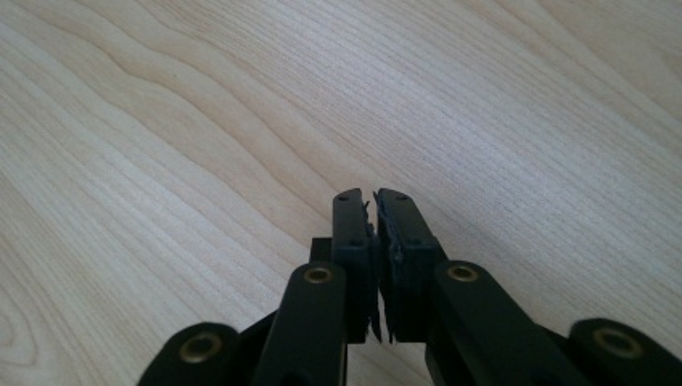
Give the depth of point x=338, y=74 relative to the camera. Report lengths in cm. 14.1 cm.
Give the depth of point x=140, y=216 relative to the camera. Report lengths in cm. 14.0 cm.
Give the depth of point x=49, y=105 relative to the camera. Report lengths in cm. 15.8 cm.
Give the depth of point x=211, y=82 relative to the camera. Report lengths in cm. 14.8 cm.
